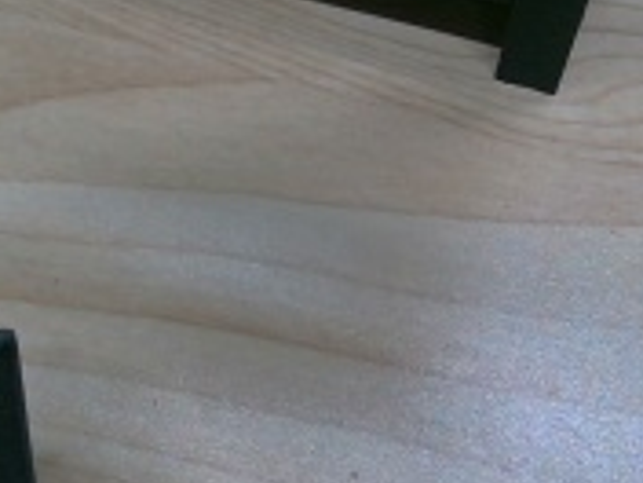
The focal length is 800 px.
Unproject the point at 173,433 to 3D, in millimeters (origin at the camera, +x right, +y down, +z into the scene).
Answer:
(-21, 27, 110)

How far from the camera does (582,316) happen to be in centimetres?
11.6

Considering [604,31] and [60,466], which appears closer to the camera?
[60,466]

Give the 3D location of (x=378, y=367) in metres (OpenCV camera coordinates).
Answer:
(0.008, 0.018, 0.115)

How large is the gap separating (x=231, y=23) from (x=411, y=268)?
60 mm

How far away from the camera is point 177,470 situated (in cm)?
10.7

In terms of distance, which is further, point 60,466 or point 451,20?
point 451,20

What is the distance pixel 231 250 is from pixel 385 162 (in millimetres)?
30

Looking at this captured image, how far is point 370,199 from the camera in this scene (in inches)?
5.10

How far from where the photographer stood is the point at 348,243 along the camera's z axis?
0.411ft

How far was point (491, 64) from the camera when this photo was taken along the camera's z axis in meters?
0.144

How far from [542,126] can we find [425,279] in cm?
3.6

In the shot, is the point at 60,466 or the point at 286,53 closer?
the point at 60,466

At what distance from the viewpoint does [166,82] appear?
0.471ft

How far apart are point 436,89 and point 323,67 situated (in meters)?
0.020

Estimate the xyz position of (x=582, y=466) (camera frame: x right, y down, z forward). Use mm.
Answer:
(36, 31, 106)

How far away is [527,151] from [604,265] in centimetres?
2.3

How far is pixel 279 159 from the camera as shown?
0.134m

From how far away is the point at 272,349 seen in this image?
11.5 centimetres

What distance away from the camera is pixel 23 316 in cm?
12.0

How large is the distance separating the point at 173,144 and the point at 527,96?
61 millimetres
